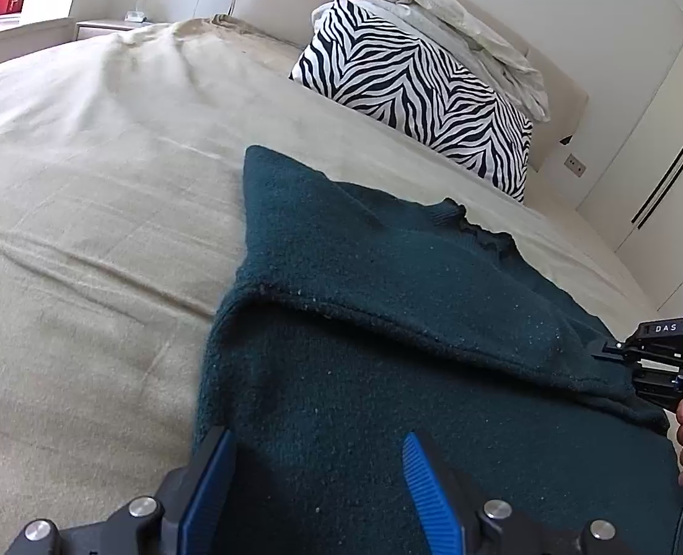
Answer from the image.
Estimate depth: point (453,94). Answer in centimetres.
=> 80.0
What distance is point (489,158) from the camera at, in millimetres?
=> 820
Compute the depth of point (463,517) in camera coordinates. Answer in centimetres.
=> 6.8
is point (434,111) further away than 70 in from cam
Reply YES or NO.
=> NO
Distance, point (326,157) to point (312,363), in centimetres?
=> 28.0
